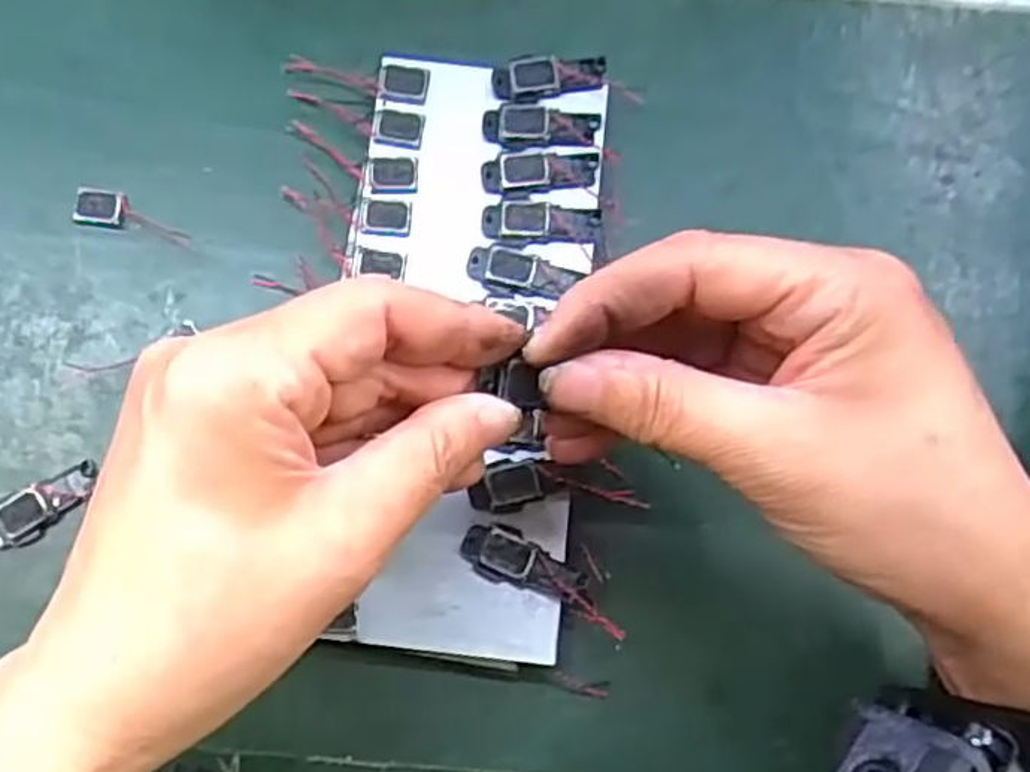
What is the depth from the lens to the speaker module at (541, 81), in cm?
32.3
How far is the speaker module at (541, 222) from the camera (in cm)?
31.3
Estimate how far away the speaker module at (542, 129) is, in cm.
31.9
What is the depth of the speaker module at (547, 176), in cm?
31.6
